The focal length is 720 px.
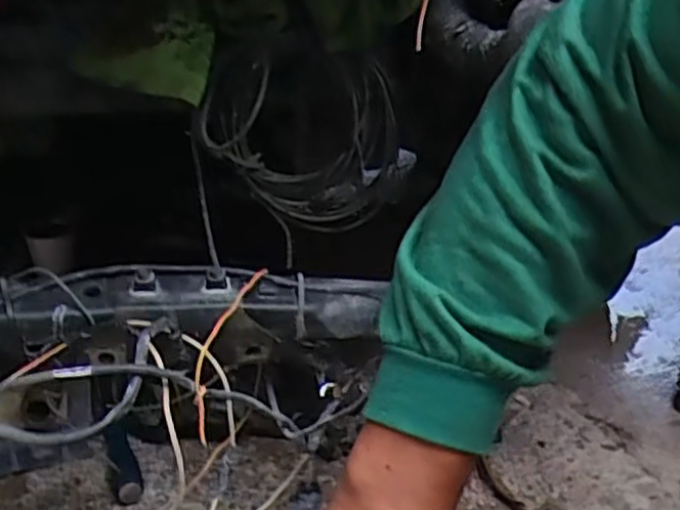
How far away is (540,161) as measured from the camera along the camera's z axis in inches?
12.79

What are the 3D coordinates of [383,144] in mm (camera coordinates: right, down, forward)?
(34, -86, 565)

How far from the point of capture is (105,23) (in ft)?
1.671

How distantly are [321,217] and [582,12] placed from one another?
1.045ft

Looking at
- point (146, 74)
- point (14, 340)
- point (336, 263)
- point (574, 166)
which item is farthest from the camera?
point (336, 263)

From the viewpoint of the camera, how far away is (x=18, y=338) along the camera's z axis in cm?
41.1

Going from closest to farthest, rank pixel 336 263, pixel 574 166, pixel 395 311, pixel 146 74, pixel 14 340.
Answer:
pixel 574 166, pixel 395 311, pixel 14 340, pixel 146 74, pixel 336 263

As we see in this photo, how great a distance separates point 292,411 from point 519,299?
58.1 centimetres

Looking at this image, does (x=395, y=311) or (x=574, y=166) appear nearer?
(x=574, y=166)

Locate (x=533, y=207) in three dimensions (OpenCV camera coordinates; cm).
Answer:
(8.8, -2.2, 33.0)

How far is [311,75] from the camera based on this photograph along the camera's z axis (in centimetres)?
57.7

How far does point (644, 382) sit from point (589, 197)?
2.641 feet

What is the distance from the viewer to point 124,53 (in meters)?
0.513

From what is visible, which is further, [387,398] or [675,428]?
[675,428]

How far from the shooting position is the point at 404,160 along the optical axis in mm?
576

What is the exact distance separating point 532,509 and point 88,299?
531 mm

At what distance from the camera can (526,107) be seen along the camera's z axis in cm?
33.1

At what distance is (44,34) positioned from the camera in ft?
1.675

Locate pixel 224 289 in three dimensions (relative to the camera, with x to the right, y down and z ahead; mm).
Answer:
(-70, 21, 438)

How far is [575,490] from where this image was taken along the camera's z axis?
0.782m

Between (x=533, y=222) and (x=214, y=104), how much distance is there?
12.48 inches

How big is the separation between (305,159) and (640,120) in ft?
1.372

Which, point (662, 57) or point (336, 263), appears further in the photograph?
point (336, 263)
